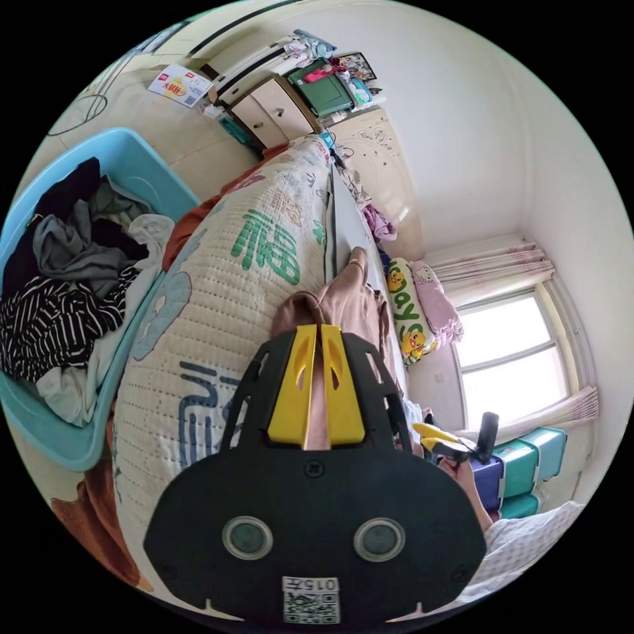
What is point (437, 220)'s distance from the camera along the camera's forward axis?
162.9cm

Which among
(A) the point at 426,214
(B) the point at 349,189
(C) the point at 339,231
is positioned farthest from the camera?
(A) the point at 426,214

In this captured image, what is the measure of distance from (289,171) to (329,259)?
229 mm

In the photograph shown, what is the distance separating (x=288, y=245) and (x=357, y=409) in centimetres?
19.8

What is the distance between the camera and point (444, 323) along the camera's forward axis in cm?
116.4

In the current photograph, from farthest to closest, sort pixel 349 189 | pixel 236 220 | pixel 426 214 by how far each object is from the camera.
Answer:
1. pixel 426 214
2. pixel 349 189
3. pixel 236 220

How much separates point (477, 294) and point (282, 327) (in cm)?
220.7

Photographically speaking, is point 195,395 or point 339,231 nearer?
point 195,395

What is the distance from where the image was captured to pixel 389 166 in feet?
3.945

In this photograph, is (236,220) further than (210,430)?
Yes

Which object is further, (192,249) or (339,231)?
(339,231)

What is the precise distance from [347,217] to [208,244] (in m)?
0.557

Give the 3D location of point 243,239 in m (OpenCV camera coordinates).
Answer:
(-0.074, -0.082, 0.161)

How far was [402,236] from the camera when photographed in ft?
6.074

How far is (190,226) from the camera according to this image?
242 millimetres

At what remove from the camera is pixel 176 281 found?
0.398 feet

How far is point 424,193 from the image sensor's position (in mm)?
1400

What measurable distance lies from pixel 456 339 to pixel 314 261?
1.575 m

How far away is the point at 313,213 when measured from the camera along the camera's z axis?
1.077ft

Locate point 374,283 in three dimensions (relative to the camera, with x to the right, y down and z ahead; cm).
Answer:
(21.9, -16.1, 71.2)

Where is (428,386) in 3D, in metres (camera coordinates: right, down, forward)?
(1.037, 0.584, 1.520)

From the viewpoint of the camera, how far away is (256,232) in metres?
0.176

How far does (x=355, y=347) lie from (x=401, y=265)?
172.2 centimetres
